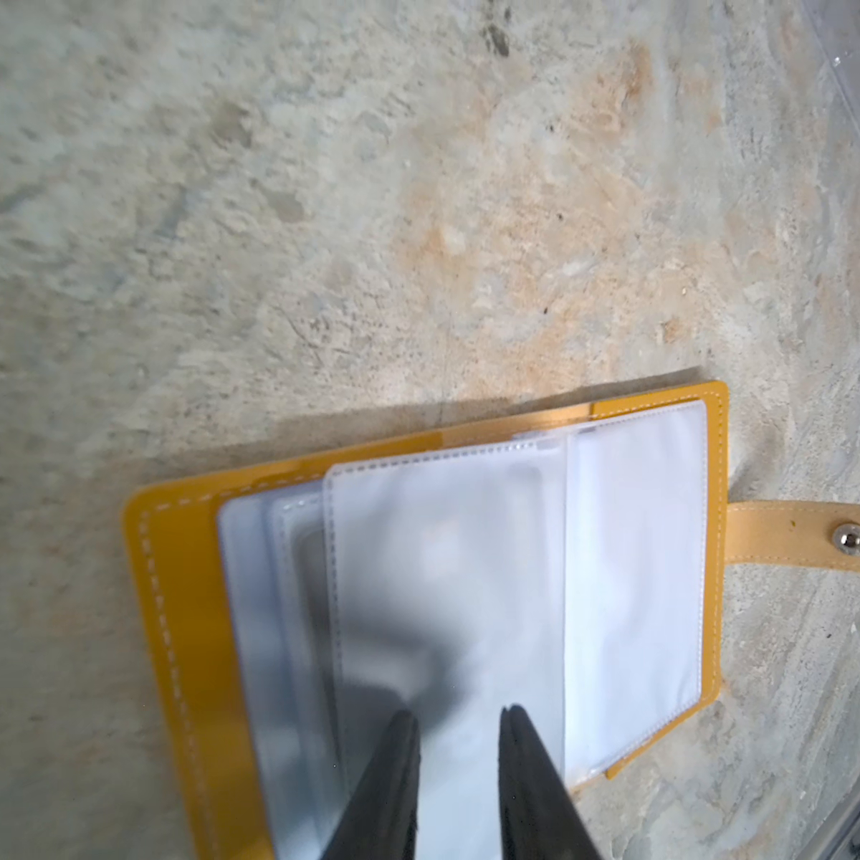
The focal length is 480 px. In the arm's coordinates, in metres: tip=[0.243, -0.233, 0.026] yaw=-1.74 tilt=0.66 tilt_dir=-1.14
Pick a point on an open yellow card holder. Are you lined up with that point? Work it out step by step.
Open yellow card holder: pixel (166, 594)
Where the gripper would land, going straight down: (432, 693)
Gap right in the image ≈ -0.048 m
Gap up in the image ≈ 0.031 m
Image right, in the arm's axes = (cos(yaw), sin(yaw)) = (cos(-1.74), sin(-1.74)) = (-0.168, -0.986)
Image up, in the arm's axes = (-sin(yaw), cos(yaw)) = (0.986, -0.168)
Move = gap right × image right + gap up × image up = -0.048 × (-0.168, -0.986) + 0.031 × (0.986, -0.168) = (0.039, 0.042) m
Goal = tip + move = (0.243, -0.233) + (0.039, 0.042) = (0.282, -0.191) m
Distance to move = √(0.039² + 0.042²) = 0.057 m
Lined up (within 0.02 m)? 0.057 ≥ 0.02, so no
